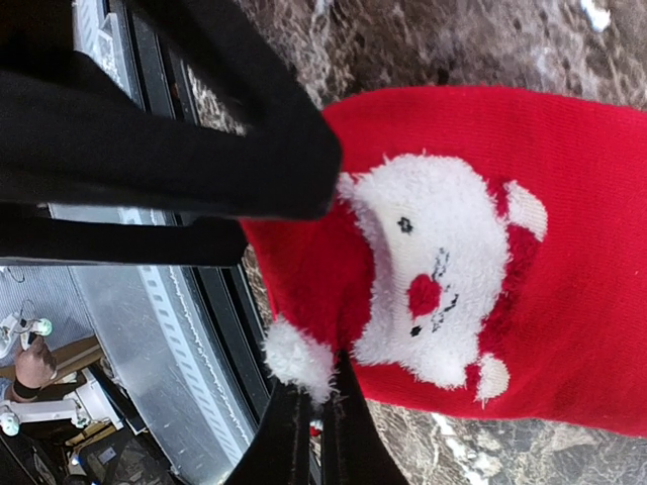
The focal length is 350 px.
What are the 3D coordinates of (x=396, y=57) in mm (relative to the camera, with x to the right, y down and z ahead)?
(21, -46, 76)

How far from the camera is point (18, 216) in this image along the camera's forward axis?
6.4cm

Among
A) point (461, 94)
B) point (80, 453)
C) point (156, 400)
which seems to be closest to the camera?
point (461, 94)

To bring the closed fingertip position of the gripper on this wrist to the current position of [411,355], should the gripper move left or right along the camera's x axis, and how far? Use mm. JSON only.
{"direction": "right", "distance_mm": 24}

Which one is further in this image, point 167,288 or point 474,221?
point 167,288

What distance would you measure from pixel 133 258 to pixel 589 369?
0.382 feet

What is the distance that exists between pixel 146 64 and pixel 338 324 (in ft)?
0.52

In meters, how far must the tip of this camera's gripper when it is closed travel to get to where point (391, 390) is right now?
0.02

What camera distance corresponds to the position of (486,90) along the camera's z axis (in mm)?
59

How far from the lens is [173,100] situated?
141 millimetres

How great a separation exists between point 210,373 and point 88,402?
2.519 feet

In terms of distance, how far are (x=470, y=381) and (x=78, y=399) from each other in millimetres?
957

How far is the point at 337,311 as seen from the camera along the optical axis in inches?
2.90

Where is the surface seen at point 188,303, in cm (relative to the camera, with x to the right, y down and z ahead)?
(-7.3, 3.5, 19.2)

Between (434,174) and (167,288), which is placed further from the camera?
(167,288)

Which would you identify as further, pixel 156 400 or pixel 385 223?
pixel 156 400

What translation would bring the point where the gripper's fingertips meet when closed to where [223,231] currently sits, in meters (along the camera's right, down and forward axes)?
(-0.025, -0.033, 0.009)

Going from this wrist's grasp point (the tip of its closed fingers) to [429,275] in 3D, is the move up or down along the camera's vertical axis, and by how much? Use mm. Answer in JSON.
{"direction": "up", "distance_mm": 23}

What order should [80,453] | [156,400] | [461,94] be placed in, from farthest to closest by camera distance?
[80,453] → [156,400] → [461,94]

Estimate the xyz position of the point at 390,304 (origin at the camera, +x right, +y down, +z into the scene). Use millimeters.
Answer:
(18, 14, 77)

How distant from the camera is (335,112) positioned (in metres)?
0.07

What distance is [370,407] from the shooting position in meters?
0.13

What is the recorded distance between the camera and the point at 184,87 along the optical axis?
0.433ft

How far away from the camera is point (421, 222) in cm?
6.9

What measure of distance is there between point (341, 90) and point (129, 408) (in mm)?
724

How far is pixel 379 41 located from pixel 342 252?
0.05 metres

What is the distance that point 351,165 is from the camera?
2.82 inches
